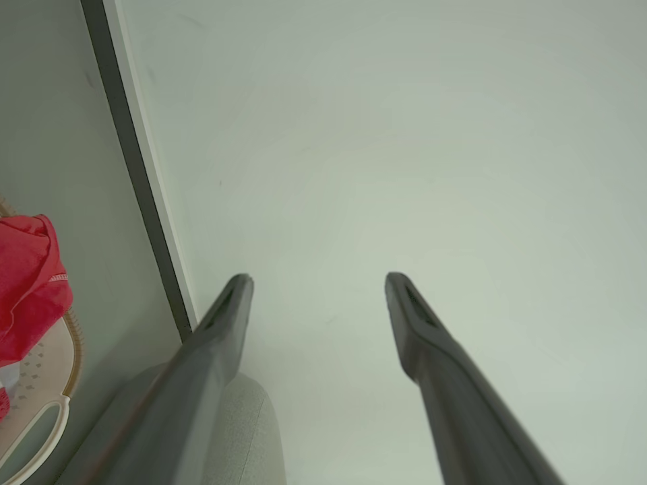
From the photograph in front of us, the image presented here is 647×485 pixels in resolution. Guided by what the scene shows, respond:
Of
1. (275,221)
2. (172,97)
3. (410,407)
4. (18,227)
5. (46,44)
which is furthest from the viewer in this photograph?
(410,407)

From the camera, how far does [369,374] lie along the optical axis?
926 millimetres

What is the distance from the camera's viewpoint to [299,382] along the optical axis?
3.223 feet

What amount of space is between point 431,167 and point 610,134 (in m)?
0.296

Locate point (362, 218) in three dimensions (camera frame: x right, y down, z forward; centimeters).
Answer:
(8.0, -4.9, 69.1)

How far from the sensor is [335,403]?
101.2cm

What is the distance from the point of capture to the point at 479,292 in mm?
750

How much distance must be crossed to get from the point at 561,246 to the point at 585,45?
361 millimetres

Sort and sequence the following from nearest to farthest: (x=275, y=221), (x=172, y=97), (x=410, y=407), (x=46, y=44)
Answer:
(x=46, y=44) < (x=172, y=97) < (x=275, y=221) < (x=410, y=407)

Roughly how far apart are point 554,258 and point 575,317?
18.3 cm

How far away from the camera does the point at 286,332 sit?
2.883 ft

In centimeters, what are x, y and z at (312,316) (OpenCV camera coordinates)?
(-2.9, 19.3, 84.1)

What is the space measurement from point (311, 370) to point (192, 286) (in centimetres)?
41.8

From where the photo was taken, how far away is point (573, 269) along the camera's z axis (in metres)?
0.694

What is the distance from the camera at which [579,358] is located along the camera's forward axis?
80.7 cm

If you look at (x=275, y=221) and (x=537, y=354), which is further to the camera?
(x=537, y=354)

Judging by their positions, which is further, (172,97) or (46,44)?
(172,97)

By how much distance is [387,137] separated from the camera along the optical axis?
607 millimetres

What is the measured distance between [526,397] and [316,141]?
34.87 inches

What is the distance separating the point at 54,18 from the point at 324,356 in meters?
0.902

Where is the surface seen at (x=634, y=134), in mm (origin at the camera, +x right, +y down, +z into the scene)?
(527, -184, 559)

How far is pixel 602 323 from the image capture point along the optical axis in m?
0.751

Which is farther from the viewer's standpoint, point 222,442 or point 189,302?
point 189,302
